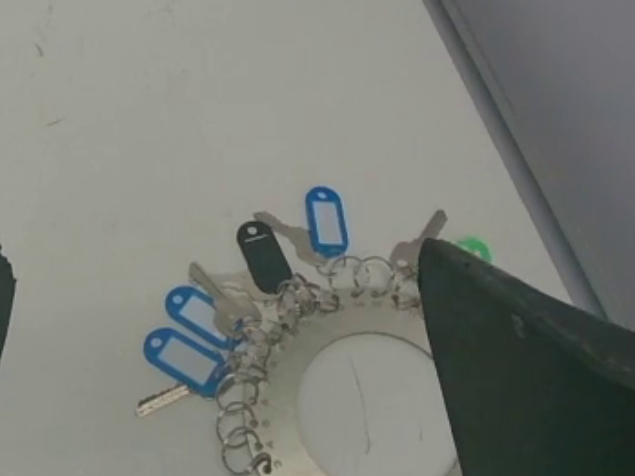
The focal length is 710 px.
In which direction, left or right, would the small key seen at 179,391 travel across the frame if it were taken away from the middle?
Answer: Left
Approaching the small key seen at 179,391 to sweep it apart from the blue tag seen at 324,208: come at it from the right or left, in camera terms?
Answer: Right
